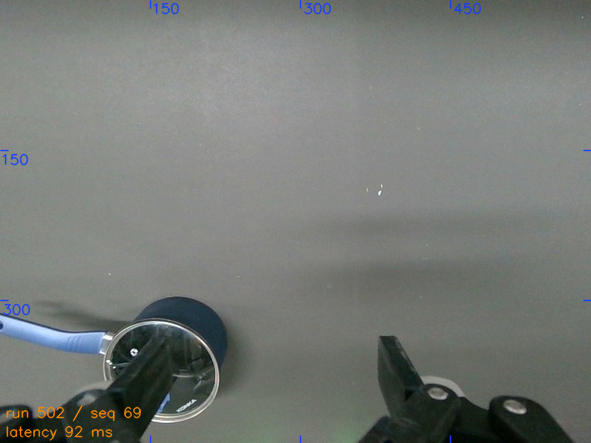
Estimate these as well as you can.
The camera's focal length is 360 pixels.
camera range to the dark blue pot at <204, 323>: 555 mm
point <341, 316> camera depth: 583 mm
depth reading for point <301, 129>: 511 mm
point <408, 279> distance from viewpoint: 564 mm
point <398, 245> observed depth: 550 mm
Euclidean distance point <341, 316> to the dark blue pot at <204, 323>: 217 mm
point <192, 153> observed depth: 524 mm
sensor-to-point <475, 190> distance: 526 mm
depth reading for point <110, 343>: 520 mm
